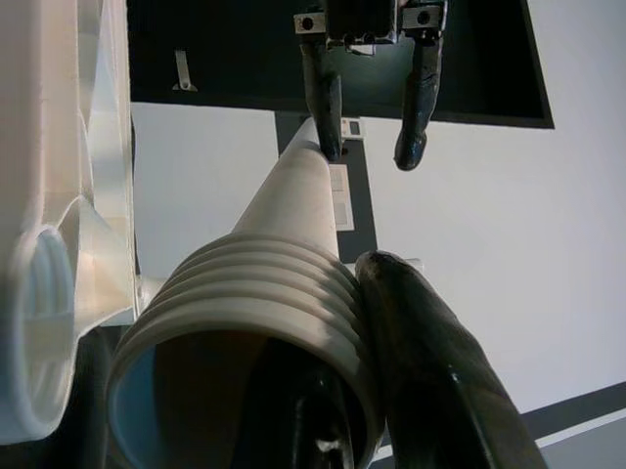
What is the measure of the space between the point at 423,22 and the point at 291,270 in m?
0.184

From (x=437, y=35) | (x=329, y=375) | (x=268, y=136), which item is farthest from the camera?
(x=268, y=136)

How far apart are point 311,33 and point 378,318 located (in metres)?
0.199

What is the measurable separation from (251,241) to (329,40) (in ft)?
0.578

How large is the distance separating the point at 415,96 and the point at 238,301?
18.2cm

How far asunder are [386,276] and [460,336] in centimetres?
1.7

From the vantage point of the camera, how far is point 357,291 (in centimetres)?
7.9

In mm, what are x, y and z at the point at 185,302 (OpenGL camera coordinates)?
(-21, -12, -65)

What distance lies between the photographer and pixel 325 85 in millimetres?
236

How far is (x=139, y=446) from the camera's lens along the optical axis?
0.233 ft

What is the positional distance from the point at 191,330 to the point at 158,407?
0.084ft

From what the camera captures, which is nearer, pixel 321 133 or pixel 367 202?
pixel 321 133

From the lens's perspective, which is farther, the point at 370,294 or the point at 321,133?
the point at 321,133

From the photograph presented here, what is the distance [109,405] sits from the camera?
6.6 centimetres

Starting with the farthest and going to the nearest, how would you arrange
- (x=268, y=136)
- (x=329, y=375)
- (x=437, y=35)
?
(x=268, y=136) > (x=437, y=35) > (x=329, y=375)

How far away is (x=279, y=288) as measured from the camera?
66 mm

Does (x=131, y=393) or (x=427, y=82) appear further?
(x=427, y=82)

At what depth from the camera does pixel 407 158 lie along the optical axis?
22.8cm

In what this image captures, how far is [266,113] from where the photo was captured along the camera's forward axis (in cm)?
84.8

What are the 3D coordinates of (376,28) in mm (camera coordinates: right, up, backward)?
(32, 106, -207)

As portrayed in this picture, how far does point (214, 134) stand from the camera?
2.651 feet

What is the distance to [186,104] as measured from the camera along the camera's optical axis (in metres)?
0.816

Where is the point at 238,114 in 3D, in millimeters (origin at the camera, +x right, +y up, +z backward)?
(-160, 242, -830)
